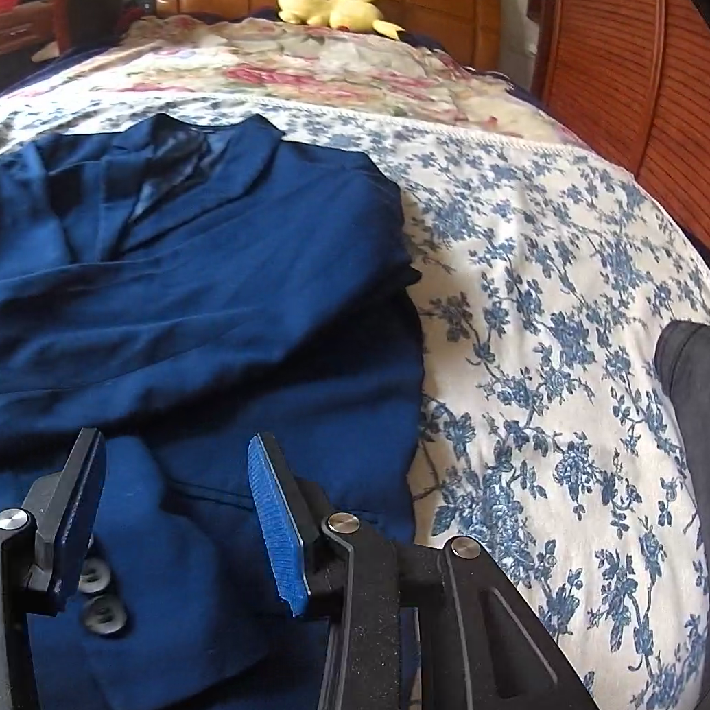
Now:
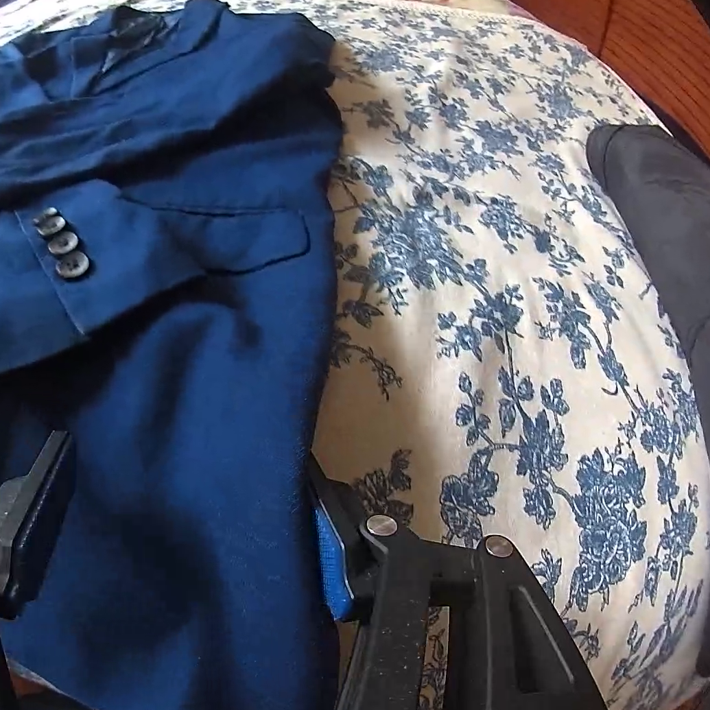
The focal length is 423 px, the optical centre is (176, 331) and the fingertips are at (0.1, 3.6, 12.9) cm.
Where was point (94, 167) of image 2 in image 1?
[124, 413]
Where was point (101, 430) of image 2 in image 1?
out of view
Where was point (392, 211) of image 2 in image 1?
[472, 484]
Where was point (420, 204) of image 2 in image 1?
[498, 463]
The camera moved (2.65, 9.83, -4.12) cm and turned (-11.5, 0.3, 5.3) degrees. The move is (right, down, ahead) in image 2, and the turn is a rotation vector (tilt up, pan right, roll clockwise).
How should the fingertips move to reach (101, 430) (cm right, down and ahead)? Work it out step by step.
Match in image 1: out of view, so can't triangulate
Depth: about 13.5 cm
Right of the camera = (x - centre x) * depth / focal length = (101 - 176) * 13.5 / 423 = -2.4 cm
Down from the camera = (y - centre y) * depth / focal length = (430 - 331) * 13.5 / 423 = 3.2 cm
From the fingertips = (right, down, depth) - fingertips = (-2.4, 3.2, 13.5) - (0.1, 3.6, 12.9) = (-2.5, -0.4, 0.6) cm
Is that point where the fingertips would close? maybe
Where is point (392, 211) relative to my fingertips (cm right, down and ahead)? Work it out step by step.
Match in image 1: (472, 484)
Lens distortion: too large to triangulate
Depth: about 21.4 cm
Right of the camera: about 12.5 cm
Down from the camera: about -6.9 cm
From the fingertips = (right, down, depth) - fingertips = (12.5, -6.9, 21.4) - (0.1, 3.6, 12.9) = (12.4, -10.5, 8.5) cm
Is that point where the fingertips would close? no
